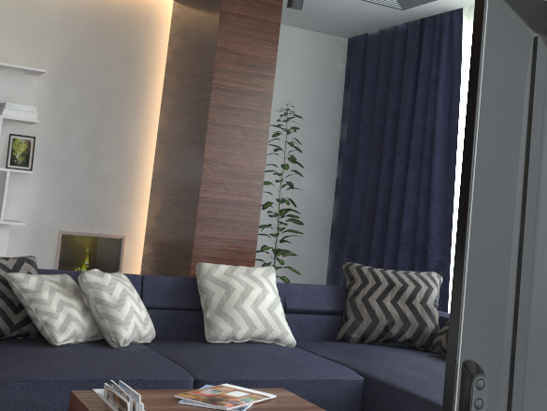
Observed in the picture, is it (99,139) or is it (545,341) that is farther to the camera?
(99,139)

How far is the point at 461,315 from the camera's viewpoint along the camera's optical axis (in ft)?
3.03

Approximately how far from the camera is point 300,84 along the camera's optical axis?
6.93m

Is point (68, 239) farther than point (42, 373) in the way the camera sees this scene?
Yes

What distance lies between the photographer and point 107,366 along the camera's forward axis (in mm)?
3457

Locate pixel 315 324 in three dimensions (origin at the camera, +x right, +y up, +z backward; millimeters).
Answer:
(239, -663, -4733)

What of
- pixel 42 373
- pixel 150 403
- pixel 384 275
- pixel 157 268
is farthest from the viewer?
pixel 157 268

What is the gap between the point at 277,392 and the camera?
314 centimetres

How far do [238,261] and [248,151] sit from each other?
741 mm

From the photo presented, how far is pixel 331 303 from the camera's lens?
4.82 m

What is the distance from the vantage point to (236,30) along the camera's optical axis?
5521 millimetres

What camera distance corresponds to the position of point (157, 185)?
6254mm

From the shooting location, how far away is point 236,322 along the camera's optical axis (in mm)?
4229

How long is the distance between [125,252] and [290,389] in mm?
3071

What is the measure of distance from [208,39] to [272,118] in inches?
53.2

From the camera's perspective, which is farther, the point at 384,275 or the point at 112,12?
the point at 112,12

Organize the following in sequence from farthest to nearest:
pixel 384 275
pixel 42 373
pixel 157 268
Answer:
1. pixel 157 268
2. pixel 384 275
3. pixel 42 373

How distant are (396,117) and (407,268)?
1.18m

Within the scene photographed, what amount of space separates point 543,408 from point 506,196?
0.79ft

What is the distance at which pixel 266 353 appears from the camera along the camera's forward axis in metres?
4.04

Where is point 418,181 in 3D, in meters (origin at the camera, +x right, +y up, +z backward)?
(1.07, 0.18, -6.06)

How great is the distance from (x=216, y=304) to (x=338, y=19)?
9.94ft

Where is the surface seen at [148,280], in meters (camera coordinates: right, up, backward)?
(-0.64, -0.38, -4.34)
